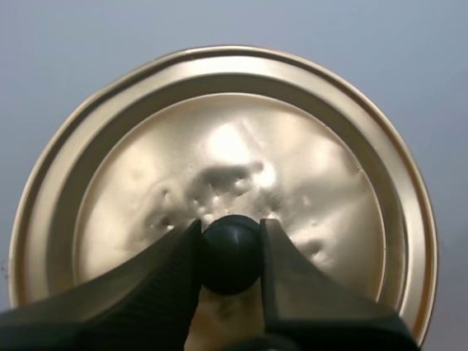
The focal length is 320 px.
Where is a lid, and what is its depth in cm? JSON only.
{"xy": [211, 133], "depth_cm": 14.7}
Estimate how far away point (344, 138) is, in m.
0.15
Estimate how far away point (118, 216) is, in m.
0.14
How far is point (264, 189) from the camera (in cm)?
14.4
